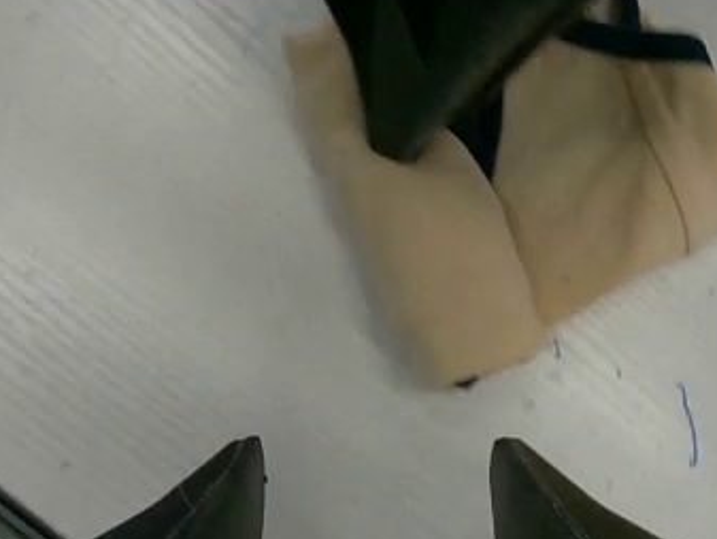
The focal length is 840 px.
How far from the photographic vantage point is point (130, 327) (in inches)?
9.08

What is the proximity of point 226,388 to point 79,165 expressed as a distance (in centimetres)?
7.3

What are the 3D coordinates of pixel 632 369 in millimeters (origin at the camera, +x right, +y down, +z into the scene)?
(79, 29, 236)

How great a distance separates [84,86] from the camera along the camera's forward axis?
0.236 meters

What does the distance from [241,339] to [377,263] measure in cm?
4.5

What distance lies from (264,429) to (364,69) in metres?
0.100

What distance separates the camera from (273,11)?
240mm

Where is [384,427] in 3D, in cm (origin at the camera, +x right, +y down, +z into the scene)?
(0.7, 4.4, 23.2)

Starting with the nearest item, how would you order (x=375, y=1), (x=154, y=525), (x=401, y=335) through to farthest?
(x=154, y=525) → (x=375, y=1) → (x=401, y=335)

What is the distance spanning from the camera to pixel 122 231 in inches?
9.16

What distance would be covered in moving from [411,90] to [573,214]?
0.063 meters

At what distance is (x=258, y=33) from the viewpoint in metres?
0.239

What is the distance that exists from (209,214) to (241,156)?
0.060 feet

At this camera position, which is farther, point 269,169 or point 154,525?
point 269,169

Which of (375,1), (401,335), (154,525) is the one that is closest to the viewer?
(154,525)

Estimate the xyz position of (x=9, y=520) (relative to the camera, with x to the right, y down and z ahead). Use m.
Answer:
(-0.095, 0.068, 0.225)

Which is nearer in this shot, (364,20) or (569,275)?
(364,20)

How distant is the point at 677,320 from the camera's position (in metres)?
0.238

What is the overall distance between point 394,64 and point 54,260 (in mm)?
109

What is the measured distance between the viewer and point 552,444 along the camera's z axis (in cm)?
23.3

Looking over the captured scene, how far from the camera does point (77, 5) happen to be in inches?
9.36

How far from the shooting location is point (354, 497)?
229mm

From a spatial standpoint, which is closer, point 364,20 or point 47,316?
point 364,20
